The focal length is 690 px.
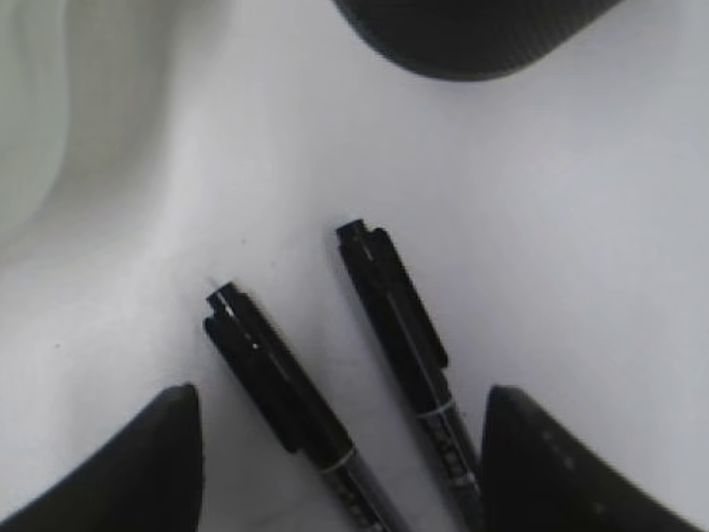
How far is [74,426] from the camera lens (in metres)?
0.161

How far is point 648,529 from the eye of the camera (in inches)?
3.07

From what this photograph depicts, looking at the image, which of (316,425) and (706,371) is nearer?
(316,425)

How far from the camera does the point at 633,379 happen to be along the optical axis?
18.2 centimetres

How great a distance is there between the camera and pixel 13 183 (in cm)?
16.0

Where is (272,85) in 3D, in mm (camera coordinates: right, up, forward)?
(-20, 44, 170)

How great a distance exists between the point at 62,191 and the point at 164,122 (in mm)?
29

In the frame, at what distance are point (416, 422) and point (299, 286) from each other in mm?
44

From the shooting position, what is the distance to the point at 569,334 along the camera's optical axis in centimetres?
18.0

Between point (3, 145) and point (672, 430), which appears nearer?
point (3, 145)

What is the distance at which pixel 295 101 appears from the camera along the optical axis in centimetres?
17.1

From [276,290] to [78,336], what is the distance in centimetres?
4.7

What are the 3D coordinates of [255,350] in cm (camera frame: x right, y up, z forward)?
(-2.3, -2.0, 16.1)

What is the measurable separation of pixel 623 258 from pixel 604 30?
0.195ft

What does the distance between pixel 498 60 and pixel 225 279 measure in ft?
0.270

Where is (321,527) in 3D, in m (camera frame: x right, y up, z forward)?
(-0.008, -0.063, 0.169)

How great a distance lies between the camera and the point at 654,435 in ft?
0.600

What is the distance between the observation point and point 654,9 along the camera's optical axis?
186 mm

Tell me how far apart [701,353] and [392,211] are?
0.088 m

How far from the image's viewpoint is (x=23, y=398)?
6.26 inches

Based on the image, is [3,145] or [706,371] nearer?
[3,145]
